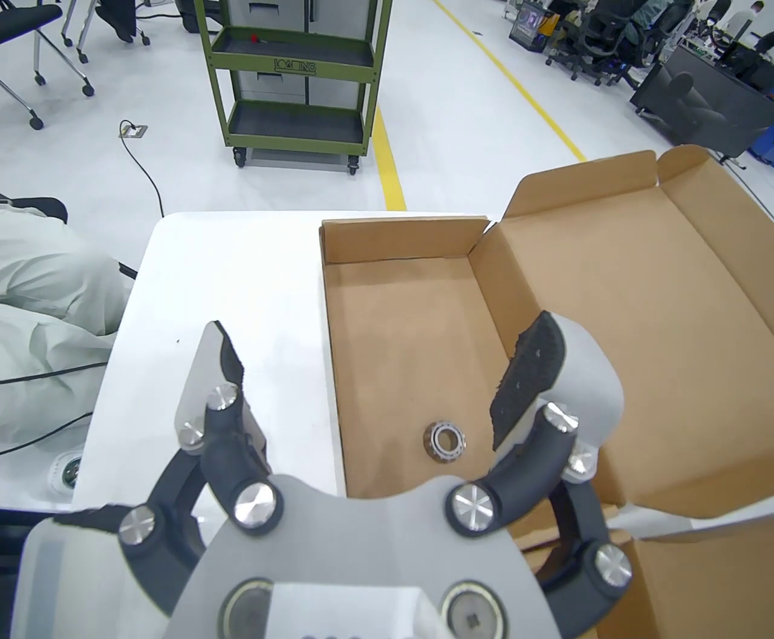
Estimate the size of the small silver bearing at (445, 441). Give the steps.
Actual size ≈ 3.9 cm
Edge pixels: (423, 445), (465, 438)
Size in pixels = √((465 - 423)² + (445 - 438)²) = 43 px
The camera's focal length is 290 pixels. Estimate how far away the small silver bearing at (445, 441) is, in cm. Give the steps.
Depth = focal length · actual size / size in pixels = 290 · 3.9 / 43 = 26.3 cm
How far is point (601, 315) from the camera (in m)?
0.276
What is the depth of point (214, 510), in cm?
22.7
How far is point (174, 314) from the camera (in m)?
0.320
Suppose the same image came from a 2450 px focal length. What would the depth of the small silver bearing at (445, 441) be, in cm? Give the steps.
Depth = focal length · actual size / size in pixels = 2450 · 3.9 / 43 = 222.2 cm
